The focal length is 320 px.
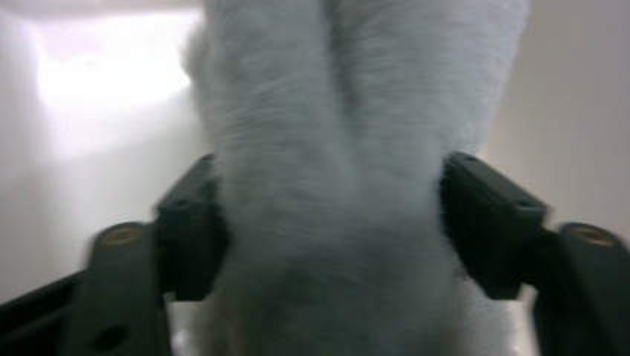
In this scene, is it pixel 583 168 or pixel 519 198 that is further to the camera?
pixel 583 168

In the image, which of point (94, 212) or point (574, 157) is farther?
point (574, 157)

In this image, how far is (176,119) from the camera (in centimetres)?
13.1

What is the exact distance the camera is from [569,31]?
200mm

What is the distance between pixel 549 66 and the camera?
192 millimetres

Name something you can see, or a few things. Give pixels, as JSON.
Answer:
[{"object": "grey glove", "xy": [335, 186]}]

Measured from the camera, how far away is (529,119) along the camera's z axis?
0.18 metres

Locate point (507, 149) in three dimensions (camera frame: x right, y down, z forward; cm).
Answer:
(10.7, -1.6, 17.8)

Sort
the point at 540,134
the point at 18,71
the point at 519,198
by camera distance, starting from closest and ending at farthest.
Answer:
the point at 519,198, the point at 18,71, the point at 540,134

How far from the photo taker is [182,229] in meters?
0.07

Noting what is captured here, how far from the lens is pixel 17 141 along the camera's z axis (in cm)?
11.6

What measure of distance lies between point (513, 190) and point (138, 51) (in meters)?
0.14

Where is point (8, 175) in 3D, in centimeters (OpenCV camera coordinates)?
(-11.0, -0.1, 11.5)

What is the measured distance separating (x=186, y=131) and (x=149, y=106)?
0.02 meters

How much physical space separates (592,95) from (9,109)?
0.30 meters

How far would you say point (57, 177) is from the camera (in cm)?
11.9

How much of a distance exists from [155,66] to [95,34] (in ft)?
0.08

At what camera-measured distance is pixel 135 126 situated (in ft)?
0.42
